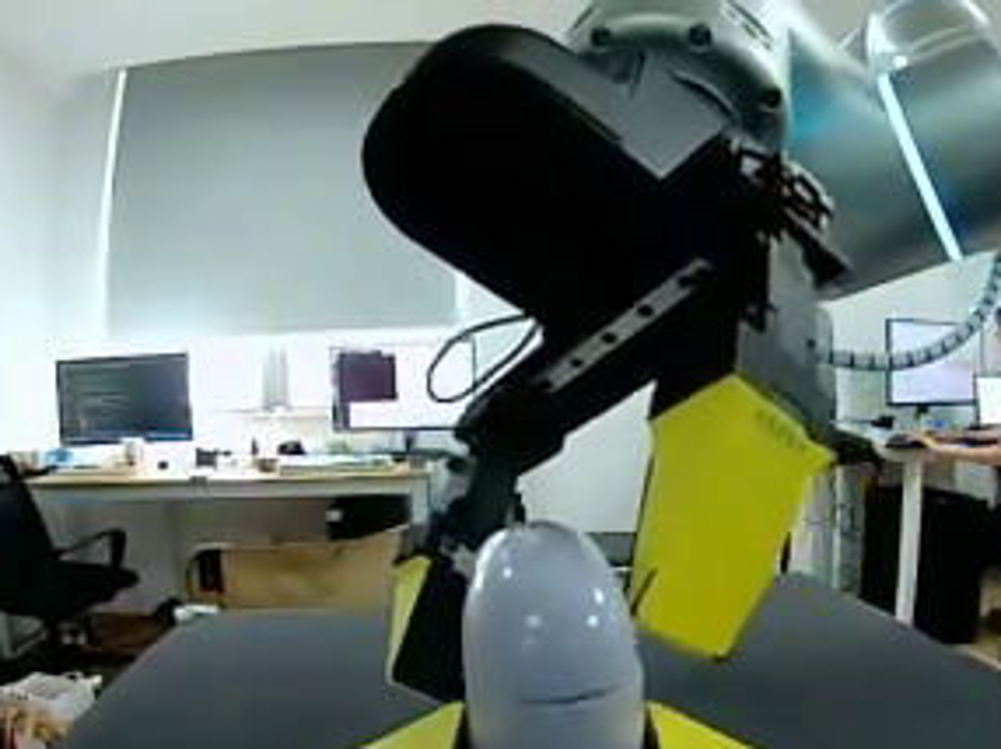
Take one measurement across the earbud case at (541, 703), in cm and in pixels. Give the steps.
Actual size ≈ 2.5 cm
Edges: (463, 703), (645, 703)
Size in pixels = 645 - 463 = 182 px
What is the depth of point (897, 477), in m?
2.45
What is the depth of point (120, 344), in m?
2.59
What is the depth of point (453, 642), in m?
0.18
